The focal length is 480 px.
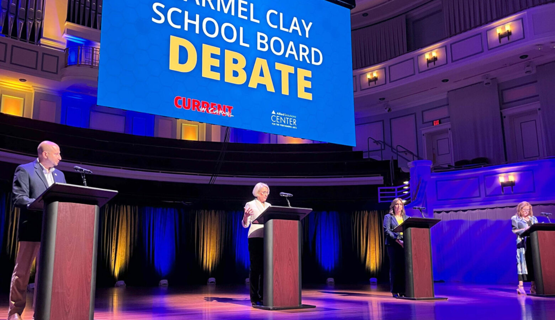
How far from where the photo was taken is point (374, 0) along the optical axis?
42.4ft

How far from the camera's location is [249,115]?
15.3 ft

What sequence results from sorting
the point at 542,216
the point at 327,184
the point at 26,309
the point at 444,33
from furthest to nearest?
the point at 444,33, the point at 327,184, the point at 542,216, the point at 26,309

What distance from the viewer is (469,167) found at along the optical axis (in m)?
9.83

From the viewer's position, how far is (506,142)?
11.3m

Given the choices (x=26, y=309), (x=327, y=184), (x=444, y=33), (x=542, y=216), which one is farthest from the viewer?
(x=444, y=33)

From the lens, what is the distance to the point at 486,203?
9.24 meters

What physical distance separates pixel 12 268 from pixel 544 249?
8226mm

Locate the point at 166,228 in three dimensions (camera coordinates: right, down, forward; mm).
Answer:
(-2398, 1474, 10320)

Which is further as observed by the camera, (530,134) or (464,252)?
(530,134)

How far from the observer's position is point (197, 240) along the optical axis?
10508 mm

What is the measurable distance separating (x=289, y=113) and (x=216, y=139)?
7.93m

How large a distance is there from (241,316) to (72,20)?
10359 millimetres

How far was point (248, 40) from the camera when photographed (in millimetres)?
4812

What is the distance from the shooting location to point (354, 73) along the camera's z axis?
12.9 meters

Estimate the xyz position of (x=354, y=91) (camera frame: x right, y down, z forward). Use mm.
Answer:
(2027, -1811, 12547)

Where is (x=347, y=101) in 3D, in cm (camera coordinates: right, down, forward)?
(79, -66, 541)

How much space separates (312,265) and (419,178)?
3153 millimetres

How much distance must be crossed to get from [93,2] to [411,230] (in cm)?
1045

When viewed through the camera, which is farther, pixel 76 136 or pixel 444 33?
pixel 444 33

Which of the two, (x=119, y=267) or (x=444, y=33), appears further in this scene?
(x=444, y=33)

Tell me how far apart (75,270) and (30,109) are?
32.1 ft

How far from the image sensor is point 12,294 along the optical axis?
2.88 meters
